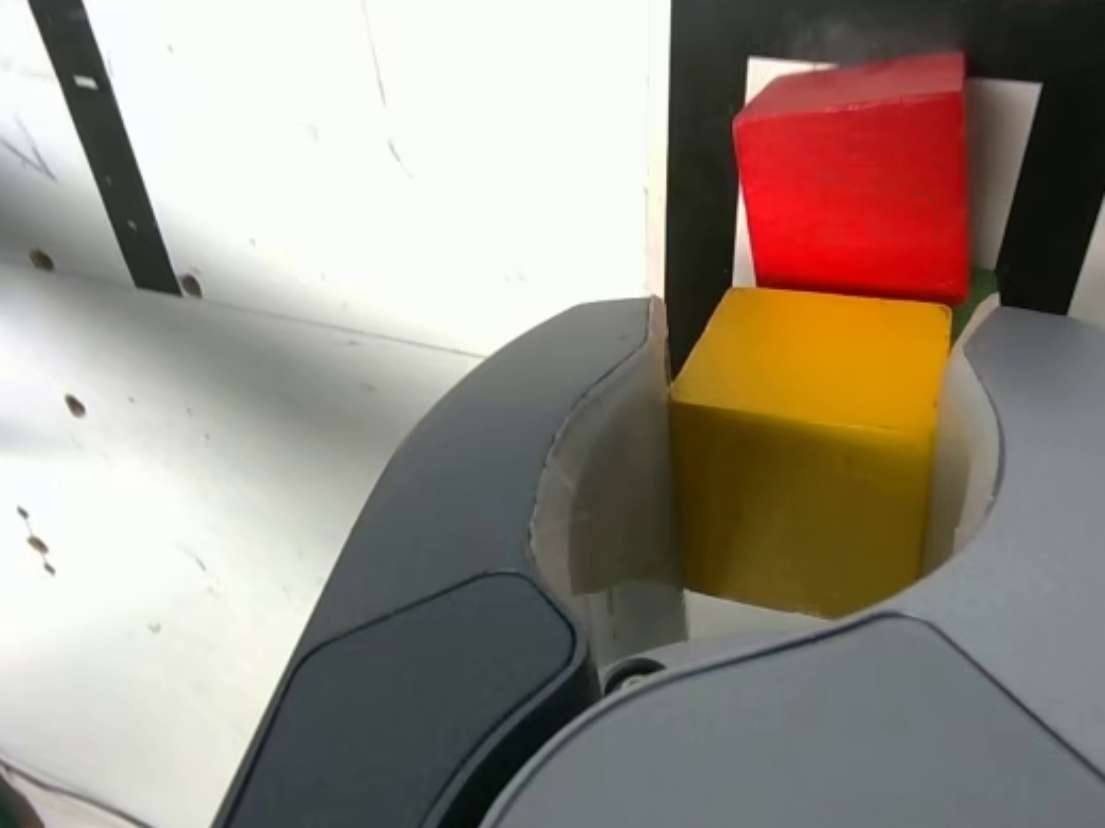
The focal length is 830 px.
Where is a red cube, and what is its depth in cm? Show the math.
Position in the image: (850, 150)
Edges: (742, 183), (964, 178)
Span in the image = √((964 − 742)² + (183 − 178)²) = 222 px
True span ≈ 3.9 cm
Distance = focal length × true span ÷ span in the image = 830 × 3.9 ÷ 222 = 14.6 cm
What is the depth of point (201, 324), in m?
0.28
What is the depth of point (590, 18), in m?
0.19
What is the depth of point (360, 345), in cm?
26.3
